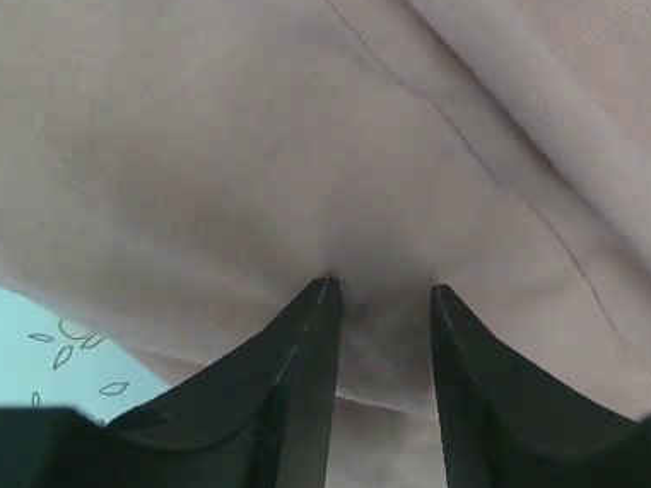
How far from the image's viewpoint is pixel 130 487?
0.043 m

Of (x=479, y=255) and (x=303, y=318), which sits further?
(x=479, y=255)

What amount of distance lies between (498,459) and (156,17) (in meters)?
0.097

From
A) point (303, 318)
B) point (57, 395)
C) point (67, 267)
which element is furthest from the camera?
point (57, 395)

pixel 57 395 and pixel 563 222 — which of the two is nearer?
pixel 563 222

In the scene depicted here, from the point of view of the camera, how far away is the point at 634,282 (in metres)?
0.149

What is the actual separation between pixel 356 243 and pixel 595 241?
2.11 inches

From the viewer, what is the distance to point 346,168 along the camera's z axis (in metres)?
0.134

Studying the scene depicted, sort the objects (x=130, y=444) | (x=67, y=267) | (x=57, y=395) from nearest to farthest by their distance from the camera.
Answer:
(x=130, y=444) → (x=67, y=267) → (x=57, y=395)

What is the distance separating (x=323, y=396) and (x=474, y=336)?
3.2cm

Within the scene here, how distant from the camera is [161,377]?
0.533ft

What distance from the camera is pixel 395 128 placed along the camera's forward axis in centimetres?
13.1

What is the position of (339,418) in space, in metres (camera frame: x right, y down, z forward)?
(0.004, 0.043, 0.167)

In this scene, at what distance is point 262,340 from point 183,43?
56mm

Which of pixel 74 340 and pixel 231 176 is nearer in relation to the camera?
pixel 231 176

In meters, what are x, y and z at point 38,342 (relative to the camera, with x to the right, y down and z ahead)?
(-0.064, 0.022, 0.156)

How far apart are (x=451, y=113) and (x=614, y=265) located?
53mm

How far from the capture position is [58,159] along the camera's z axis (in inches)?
5.08

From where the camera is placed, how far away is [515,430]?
0.222 feet

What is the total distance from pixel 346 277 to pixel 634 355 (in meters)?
0.076

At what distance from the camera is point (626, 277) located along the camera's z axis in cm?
14.9

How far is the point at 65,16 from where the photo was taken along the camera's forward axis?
0.119 meters

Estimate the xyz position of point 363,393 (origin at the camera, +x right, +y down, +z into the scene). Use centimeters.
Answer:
(0.9, 3.6, 16.3)
